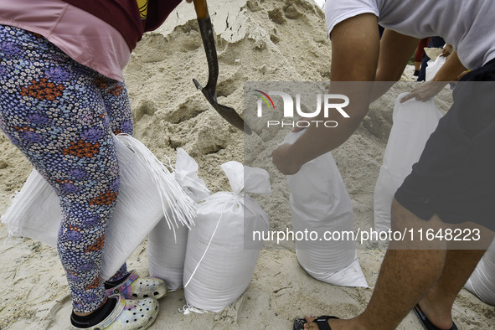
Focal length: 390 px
### What's the camera depth reading for the white sandbag at (x=321, y=218)?
A. 4.8ft
B. 10.5ft
A

### The white croc shoe at (x=139, y=287) width?
A. 0.3ft
B. 0.2ft
A

### Check the length of the white sandbag at (x=321, y=218).
A. 3.7ft
B. 2.0ft
B

### From the camera, how far is the white croc shoe at (x=139, y=287)?
A. 4.6ft
B. 9.6ft
A

